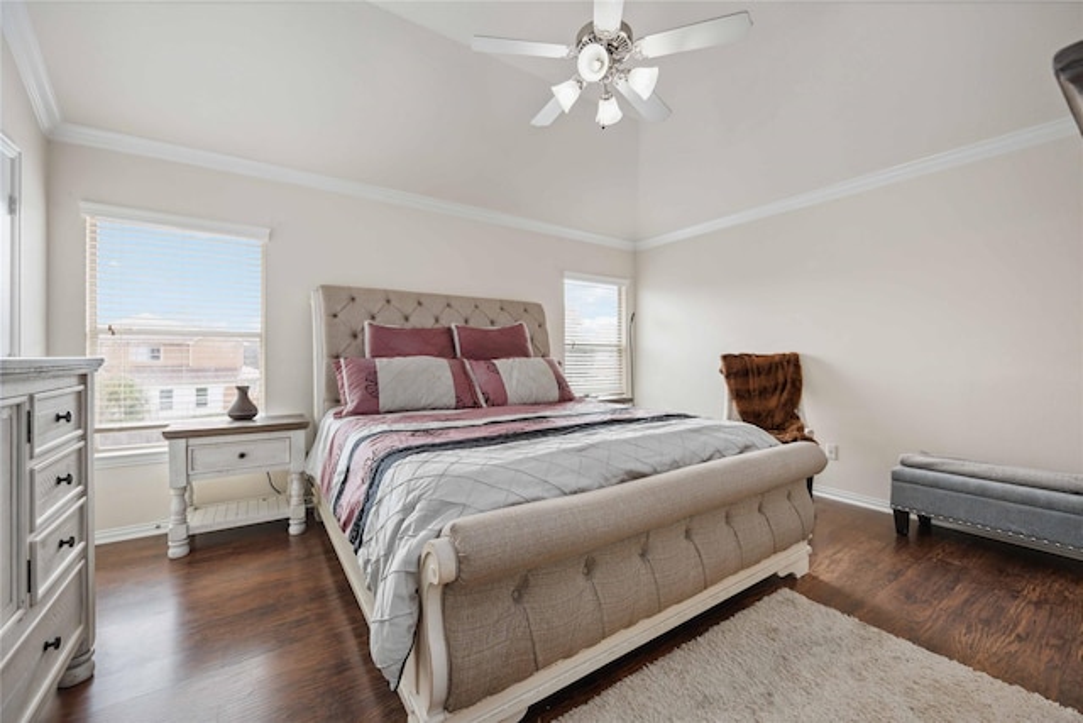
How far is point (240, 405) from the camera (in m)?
2.70
